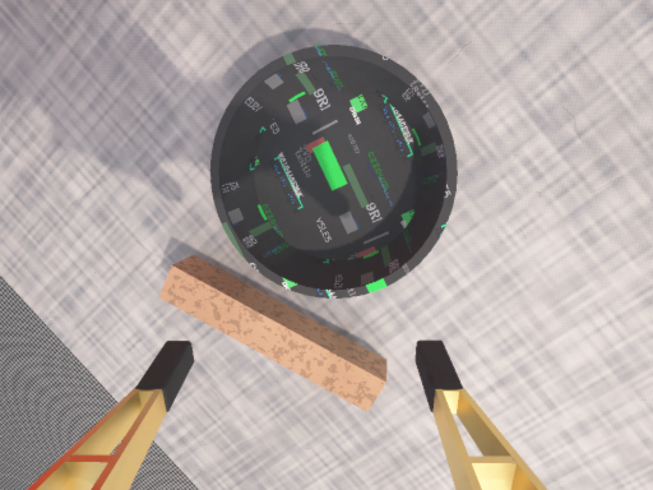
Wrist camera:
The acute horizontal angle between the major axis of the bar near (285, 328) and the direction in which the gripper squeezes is 27 deg.
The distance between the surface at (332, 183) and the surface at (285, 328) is 3.1 in.
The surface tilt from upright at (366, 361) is 0 deg.
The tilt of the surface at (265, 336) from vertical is 90 deg.
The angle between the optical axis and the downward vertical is 15 deg.
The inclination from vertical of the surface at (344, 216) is 90 deg.
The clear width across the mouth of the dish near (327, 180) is 4.0 in.
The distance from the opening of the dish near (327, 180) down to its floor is 1.1 in.
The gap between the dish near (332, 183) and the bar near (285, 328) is 0.9 in.
